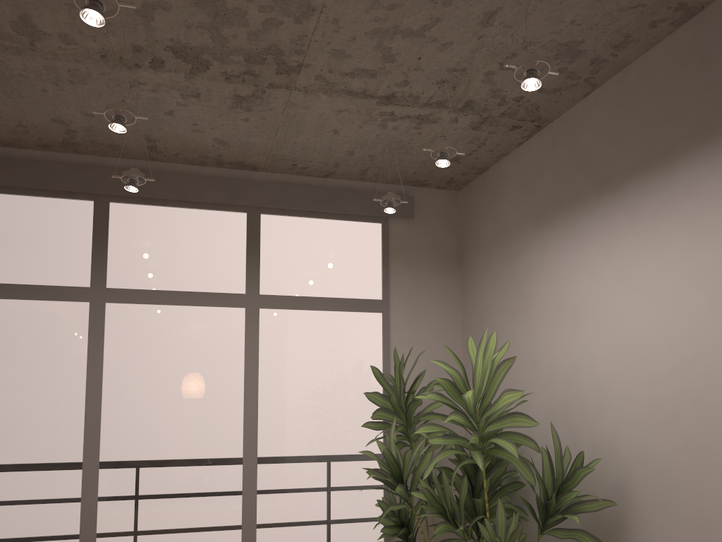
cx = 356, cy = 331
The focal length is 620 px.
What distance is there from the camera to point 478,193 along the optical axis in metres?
4.64

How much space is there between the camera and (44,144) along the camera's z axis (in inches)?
159

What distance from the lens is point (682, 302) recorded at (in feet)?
8.94

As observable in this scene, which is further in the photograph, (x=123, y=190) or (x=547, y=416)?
(x=123, y=190)

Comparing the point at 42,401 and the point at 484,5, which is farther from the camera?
the point at 42,401

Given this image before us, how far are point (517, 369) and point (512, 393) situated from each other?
3.89ft

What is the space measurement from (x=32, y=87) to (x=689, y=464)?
3.70 meters

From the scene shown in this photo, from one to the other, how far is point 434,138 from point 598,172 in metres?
1.10

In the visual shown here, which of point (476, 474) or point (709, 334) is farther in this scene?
point (476, 474)

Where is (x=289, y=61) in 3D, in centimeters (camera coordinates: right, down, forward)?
(-33, -132, 305)

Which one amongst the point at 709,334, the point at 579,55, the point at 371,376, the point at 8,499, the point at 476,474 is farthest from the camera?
the point at 371,376

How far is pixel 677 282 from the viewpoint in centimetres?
276

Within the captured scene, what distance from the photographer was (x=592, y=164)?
3347 millimetres

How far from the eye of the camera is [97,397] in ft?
13.3

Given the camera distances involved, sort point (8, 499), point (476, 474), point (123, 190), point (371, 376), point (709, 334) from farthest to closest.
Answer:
point (371, 376) → point (123, 190) → point (8, 499) → point (476, 474) → point (709, 334)

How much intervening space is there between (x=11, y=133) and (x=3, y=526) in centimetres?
244

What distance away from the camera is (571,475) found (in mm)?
2905

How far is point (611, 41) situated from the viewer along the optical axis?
2.89 metres

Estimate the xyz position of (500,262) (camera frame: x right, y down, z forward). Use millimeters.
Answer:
(996, -472, 4287)

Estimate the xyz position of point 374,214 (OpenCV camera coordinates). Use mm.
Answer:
(138, -884, 4692)

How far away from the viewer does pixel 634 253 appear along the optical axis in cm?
302

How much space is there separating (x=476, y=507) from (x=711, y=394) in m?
1.39

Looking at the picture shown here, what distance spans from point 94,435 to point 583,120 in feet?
11.6
